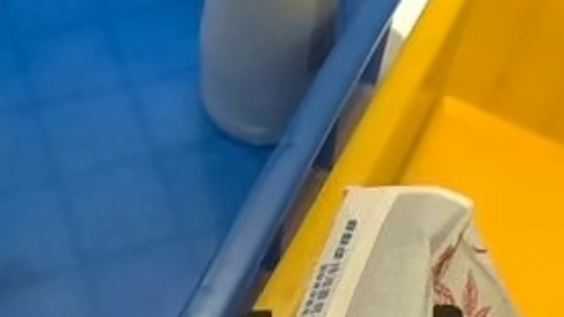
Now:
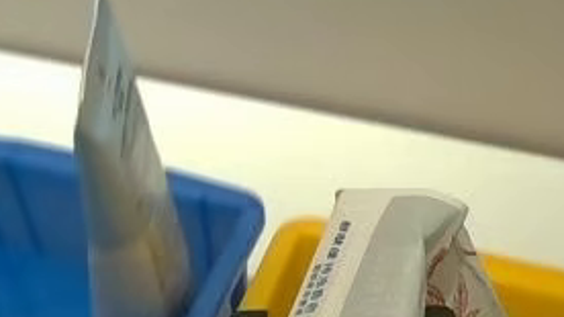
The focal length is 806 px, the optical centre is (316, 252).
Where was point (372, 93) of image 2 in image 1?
out of view
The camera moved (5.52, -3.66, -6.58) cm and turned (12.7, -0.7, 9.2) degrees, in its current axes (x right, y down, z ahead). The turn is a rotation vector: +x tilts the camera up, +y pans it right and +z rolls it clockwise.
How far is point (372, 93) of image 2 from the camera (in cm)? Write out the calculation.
Match in image 1: out of view, so can't triangulate
Depth by eye ~ 51.6 cm
